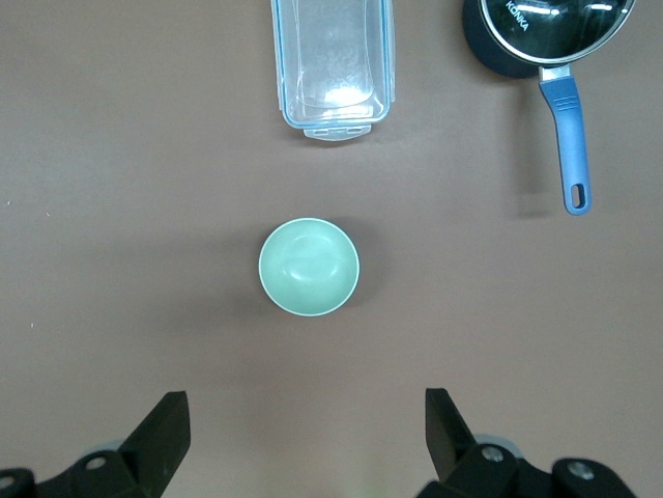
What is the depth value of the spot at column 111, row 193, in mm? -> 573
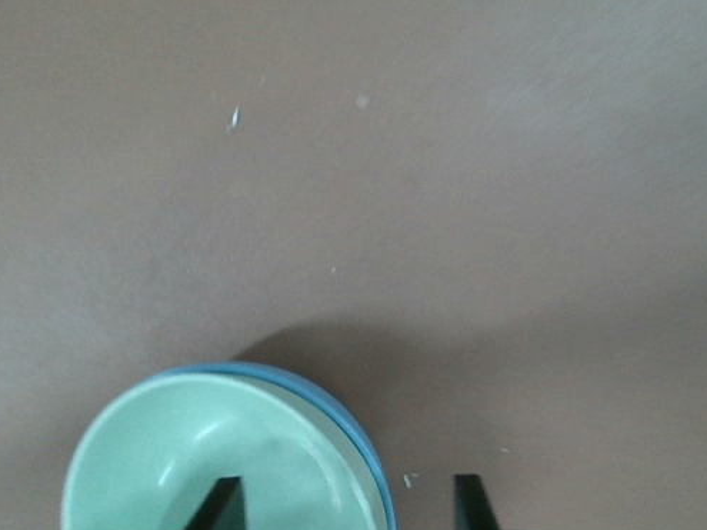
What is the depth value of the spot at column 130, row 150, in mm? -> 261
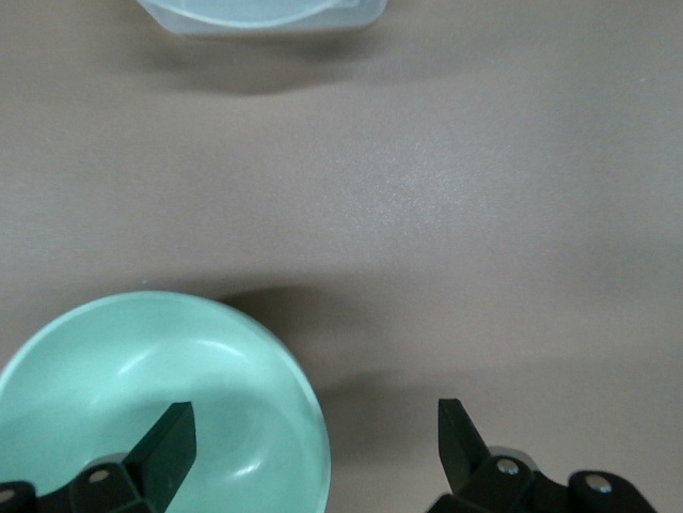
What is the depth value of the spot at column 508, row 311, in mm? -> 207
